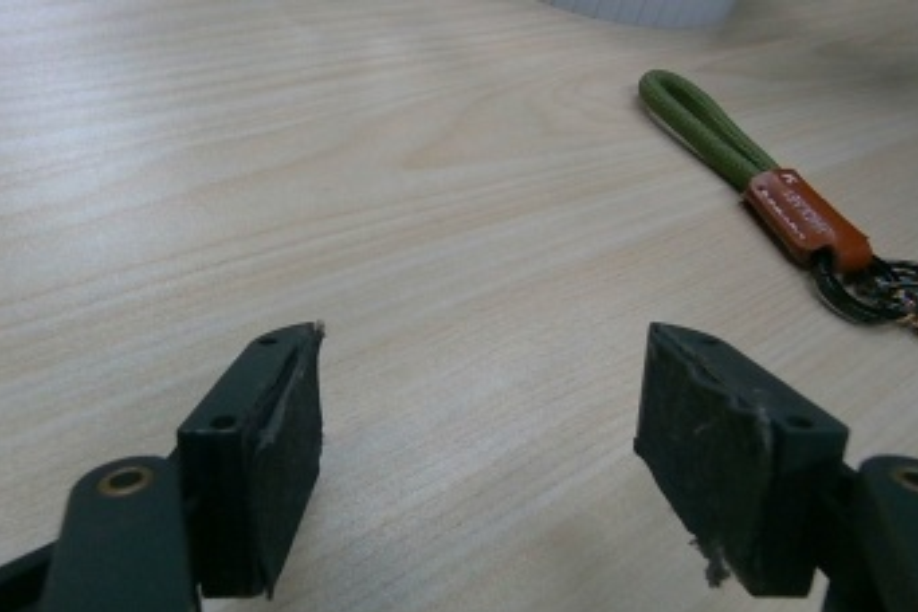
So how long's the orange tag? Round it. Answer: Estimated 4 centimeters.
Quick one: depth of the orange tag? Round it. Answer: Close to 18 centimeters.
